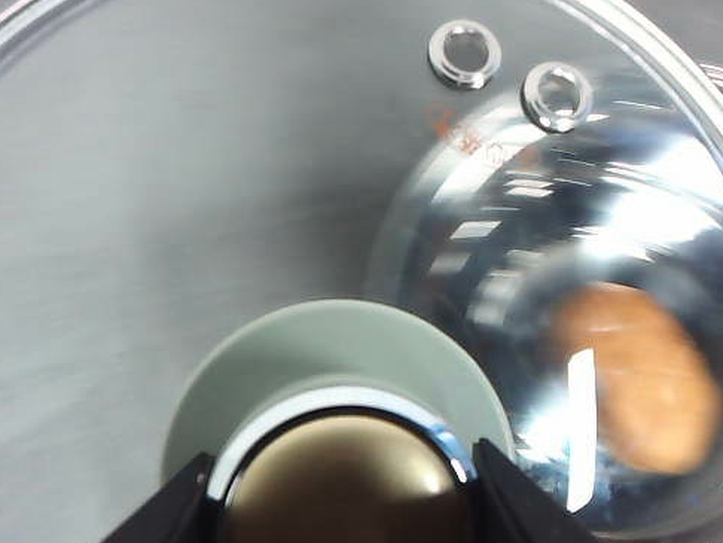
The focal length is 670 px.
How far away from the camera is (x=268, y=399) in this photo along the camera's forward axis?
0.11 metres

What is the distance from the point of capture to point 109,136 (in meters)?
0.46

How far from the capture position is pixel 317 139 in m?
0.45

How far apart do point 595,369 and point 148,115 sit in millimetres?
328

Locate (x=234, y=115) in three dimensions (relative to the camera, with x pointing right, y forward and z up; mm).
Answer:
(-85, 459, 105)

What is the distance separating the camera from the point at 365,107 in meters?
0.45

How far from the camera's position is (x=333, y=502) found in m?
0.10

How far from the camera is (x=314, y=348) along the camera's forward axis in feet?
0.39

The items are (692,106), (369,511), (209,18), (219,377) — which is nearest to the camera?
(369,511)

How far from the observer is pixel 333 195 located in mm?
444

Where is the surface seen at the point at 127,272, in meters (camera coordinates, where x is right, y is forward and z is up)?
(-0.154, 0.443, -0.001)

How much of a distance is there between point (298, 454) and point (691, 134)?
0.461 ft

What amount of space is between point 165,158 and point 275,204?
82 millimetres

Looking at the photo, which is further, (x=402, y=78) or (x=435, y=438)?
(x=402, y=78)

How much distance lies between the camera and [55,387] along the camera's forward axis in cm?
43.2

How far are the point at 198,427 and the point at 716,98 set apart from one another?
0.15m

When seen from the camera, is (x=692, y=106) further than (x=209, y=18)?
No

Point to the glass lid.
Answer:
(159, 216)
